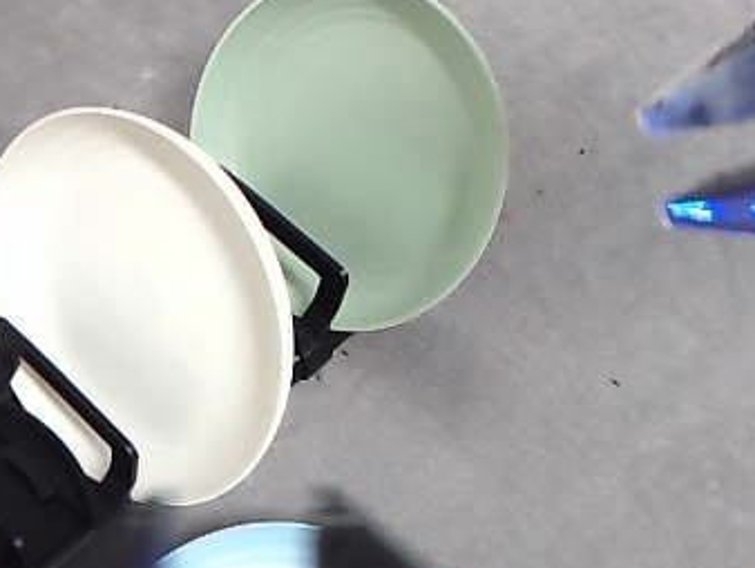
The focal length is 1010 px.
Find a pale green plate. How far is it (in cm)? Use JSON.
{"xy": [349, 101], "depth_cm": 58.0}
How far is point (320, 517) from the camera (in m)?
0.558
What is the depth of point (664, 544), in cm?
56.6
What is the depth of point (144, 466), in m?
0.527
